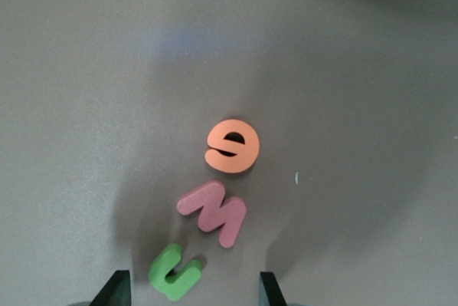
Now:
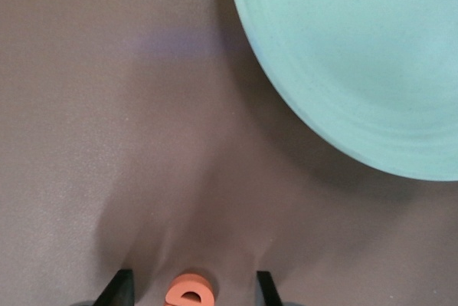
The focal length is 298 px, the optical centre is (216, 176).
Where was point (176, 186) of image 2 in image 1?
[208, 19]
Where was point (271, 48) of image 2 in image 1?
out of view
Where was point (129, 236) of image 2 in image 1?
[164, 80]
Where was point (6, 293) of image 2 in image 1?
[49, 152]
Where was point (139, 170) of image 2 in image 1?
[168, 4]
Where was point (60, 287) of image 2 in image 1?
[100, 142]
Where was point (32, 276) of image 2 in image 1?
[72, 132]
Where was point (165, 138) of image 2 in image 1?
out of view
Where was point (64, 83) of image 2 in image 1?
out of view
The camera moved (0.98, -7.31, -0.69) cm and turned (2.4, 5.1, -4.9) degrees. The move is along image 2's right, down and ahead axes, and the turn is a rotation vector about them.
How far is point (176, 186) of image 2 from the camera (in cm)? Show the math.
Same point in image 1: (208, 19)
Lens distortion: small
Corrected for the turn = (208, 19) rotated by (-2.4, -5.1, 4.9) degrees = (195, 33)
Parallax in y = 33 - 186 = -153 px
Pixels from centre = 33 - 176 = -143 px
Depth = (focal length * move down - pixels from centre * move ahead) / parallax = (298 * (-7.31) - (-143) * (-0.69)) / (-153) = (-2178.38 - 98.67) / (-153) = -2277.05 / (-153) = 14.9 cm
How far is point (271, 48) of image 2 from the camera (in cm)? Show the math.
Same point in image 1: out of view, so can't triangulate
Estimated depth: about 12.4 cm
